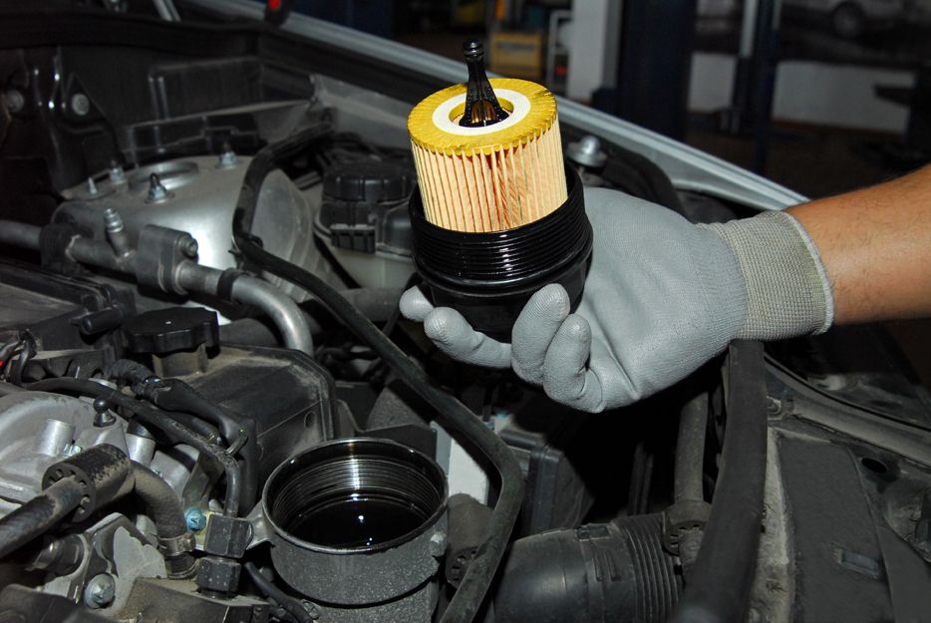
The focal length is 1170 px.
the pleated filter element @ (489, 159) width estimate (centimeters): 6.9
the gray work glove @ (649, 302) physical width (centimeters): 10.4
the black filter housing cap @ (503, 262) span (centimeters): 8.2
